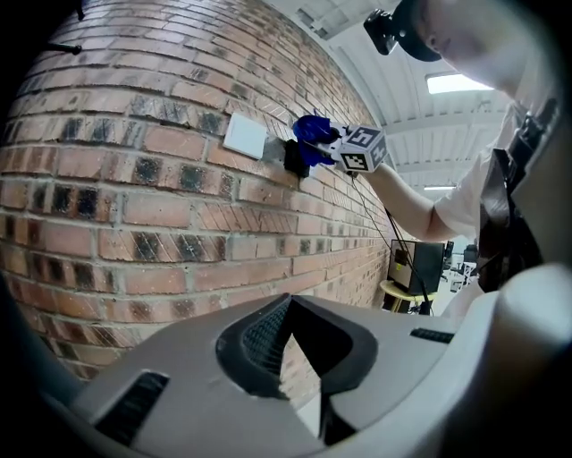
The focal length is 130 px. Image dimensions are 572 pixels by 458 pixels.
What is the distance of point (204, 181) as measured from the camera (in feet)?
0.708

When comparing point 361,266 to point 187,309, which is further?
point 361,266

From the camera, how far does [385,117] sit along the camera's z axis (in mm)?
1408

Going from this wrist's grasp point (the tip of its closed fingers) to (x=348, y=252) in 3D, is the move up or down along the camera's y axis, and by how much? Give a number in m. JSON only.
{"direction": "down", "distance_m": 0.067}

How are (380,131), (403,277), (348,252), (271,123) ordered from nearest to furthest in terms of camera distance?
(380,131) < (271,123) < (348,252) < (403,277)

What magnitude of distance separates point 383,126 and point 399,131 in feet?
0.850

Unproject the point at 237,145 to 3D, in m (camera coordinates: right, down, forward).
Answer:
(-0.104, -0.169, 0.240)

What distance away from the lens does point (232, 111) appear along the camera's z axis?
9.05 inches

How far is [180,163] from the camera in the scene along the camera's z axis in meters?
0.185

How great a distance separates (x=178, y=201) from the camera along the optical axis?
189 millimetres

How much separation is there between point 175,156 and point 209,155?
0.062 m

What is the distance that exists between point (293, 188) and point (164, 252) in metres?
0.325

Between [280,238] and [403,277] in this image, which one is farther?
[403,277]

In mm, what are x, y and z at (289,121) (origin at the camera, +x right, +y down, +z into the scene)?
(3, -316, 337)

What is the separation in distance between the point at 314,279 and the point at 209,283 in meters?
0.337

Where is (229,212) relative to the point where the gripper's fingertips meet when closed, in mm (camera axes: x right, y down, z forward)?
(-124, -85, 143)

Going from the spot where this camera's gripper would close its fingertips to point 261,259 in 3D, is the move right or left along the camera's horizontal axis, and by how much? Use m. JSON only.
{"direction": "left", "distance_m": 0.070}

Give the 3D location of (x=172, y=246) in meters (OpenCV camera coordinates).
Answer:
(-0.196, 0.031, 0.186)

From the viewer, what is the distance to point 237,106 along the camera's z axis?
9.23 inches

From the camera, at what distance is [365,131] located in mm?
211

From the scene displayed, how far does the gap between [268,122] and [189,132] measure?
7.69 inches

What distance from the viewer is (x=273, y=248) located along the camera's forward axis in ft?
1.080

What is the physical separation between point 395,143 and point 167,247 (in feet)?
10.501

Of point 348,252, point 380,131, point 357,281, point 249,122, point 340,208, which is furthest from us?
point 357,281

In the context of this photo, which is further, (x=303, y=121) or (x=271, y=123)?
(x=271, y=123)

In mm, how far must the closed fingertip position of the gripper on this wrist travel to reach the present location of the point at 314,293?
405

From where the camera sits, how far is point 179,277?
0.634 ft
